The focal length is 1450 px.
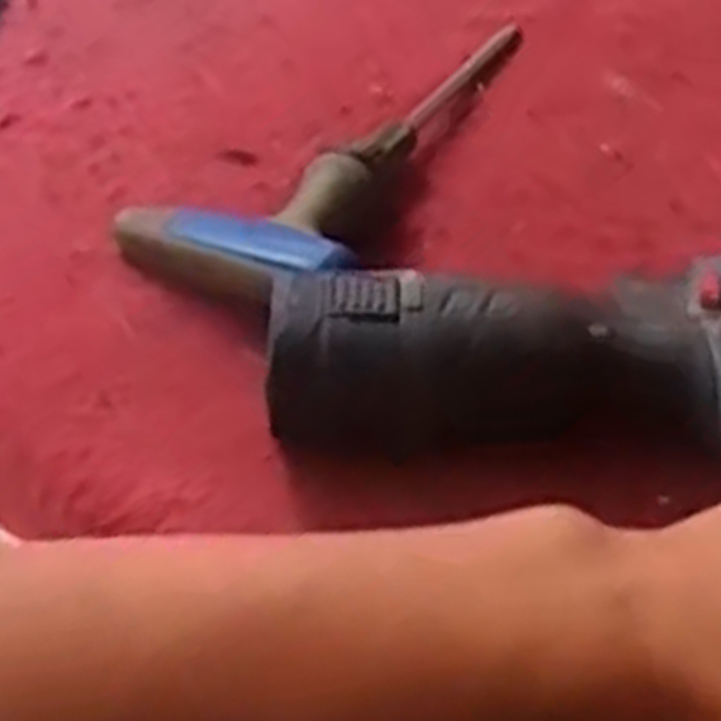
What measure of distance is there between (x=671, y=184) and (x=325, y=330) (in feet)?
0.642

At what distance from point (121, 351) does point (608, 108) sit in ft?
0.776

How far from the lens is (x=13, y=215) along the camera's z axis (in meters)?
0.532

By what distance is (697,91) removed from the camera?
61.9cm

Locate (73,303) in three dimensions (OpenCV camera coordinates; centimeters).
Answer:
(-9.9, -2.0, 51.0)

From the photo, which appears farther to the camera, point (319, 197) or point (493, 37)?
point (493, 37)

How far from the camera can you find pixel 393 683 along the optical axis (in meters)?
0.348

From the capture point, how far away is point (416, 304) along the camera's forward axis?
0.444 metres

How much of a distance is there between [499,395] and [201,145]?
0.601 feet

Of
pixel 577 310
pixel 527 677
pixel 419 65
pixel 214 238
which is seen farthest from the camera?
pixel 419 65

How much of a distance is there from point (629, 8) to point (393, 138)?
181mm

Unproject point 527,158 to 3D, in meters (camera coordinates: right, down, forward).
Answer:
(0.066, -0.080, 0.571)

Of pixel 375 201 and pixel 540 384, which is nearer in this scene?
pixel 540 384

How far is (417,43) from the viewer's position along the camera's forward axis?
619mm

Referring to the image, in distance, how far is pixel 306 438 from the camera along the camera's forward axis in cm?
45.7

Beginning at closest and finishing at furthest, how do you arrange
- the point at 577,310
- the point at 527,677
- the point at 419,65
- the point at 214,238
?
the point at 527,677
the point at 577,310
the point at 214,238
the point at 419,65

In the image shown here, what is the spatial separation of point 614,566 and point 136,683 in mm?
122

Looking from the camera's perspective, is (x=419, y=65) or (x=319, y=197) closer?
(x=319, y=197)

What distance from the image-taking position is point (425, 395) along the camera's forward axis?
45.1cm

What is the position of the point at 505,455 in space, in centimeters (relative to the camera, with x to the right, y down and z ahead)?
(4.6, 3.0, 46.2)

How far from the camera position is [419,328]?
1.454 ft

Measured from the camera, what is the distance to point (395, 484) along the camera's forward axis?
466 mm

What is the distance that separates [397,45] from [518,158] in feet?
0.280
